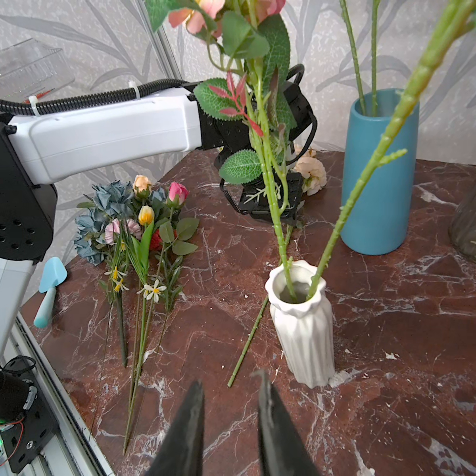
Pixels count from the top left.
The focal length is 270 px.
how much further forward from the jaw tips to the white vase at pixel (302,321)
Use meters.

0.119 m along the approach axis.

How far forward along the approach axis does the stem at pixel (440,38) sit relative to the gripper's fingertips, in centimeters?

Roughly 5.6 cm ahead of the tips.

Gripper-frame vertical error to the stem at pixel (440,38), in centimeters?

The gripper should go 10.6 cm up.

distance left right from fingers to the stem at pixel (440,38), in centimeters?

It's 7.6 cm right.

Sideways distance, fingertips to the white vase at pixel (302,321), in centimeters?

Close to 6.3 cm right.

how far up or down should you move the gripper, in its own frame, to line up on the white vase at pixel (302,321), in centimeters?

You'd move 7.8 cm down.

